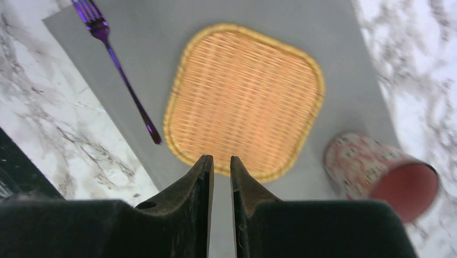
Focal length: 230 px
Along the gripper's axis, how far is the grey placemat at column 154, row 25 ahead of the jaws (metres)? 0.214 m
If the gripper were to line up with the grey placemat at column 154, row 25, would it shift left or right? left
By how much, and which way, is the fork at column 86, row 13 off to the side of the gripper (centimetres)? left: 17.0 cm
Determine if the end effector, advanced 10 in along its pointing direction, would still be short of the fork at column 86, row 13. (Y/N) N
